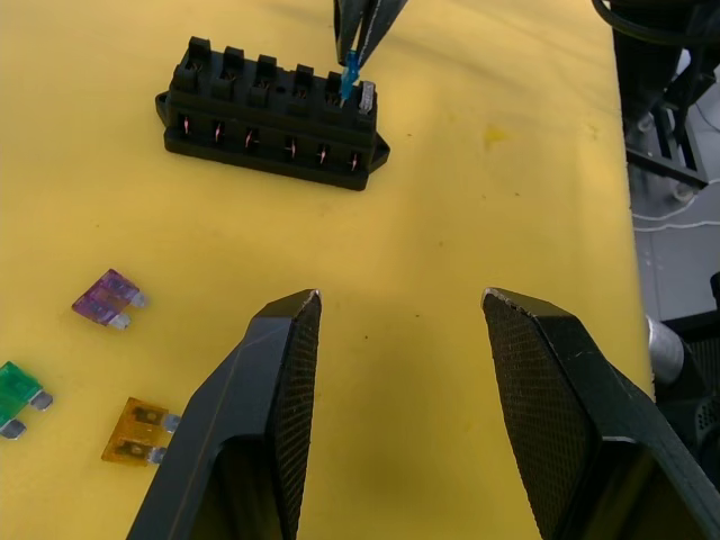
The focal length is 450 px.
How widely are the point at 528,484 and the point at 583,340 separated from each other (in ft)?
0.09

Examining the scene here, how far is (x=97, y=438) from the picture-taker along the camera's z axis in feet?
0.44

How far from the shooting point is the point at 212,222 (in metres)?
0.19

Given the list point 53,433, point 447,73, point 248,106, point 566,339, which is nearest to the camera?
point 566,339

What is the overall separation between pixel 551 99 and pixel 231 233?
0.24 m

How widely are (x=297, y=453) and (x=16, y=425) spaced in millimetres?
108

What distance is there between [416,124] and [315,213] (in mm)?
91

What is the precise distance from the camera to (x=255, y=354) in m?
0.07

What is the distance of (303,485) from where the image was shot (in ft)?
0.25

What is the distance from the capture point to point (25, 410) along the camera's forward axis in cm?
13.2

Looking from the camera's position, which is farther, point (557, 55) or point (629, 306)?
point (557, 55)

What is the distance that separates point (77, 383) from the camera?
140mm

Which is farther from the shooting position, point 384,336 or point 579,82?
point 579,82

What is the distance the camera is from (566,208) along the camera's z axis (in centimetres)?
23.8

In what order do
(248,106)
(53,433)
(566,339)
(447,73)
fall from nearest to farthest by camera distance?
(566,339) < (53,433) < (248,106) < (447,73)

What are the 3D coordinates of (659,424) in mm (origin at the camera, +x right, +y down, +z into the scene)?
(41, 22, 58)

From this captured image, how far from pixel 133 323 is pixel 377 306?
0.09m

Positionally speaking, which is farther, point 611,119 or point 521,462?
point 611,119

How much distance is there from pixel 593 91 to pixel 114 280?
0.33 meters

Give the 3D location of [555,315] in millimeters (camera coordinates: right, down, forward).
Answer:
(34, 9, 75)

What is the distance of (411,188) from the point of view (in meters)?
0.22

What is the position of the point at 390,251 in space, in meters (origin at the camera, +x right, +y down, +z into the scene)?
(0.015, -0.005, 0.196)

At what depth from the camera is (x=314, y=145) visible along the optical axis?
19.3cm
